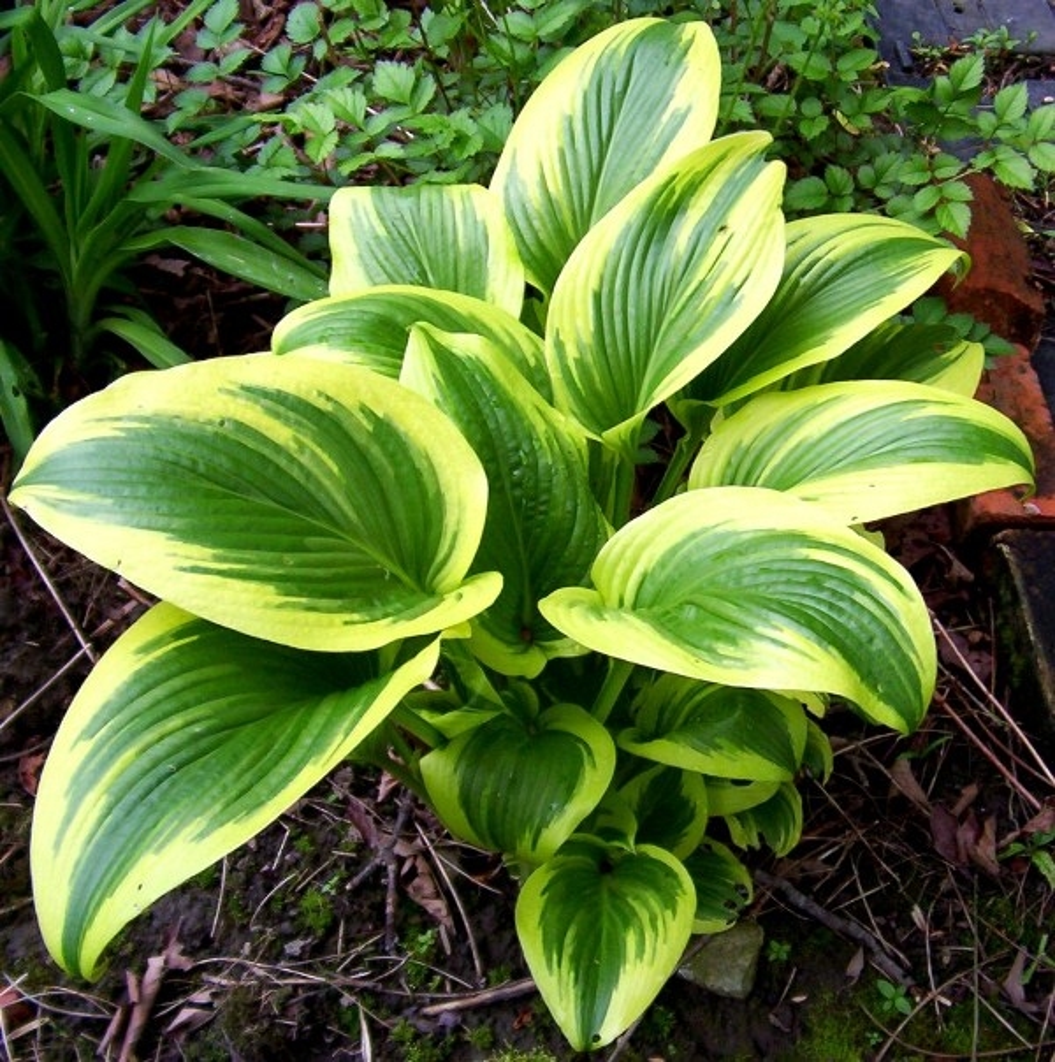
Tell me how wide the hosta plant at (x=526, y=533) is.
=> Around 20.5 in.
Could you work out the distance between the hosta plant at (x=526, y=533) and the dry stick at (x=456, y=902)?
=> Around 9.8 in.
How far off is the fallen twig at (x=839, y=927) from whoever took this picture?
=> Around 35.4 in.
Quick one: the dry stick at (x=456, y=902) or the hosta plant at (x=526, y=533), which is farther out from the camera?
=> The dry stick.
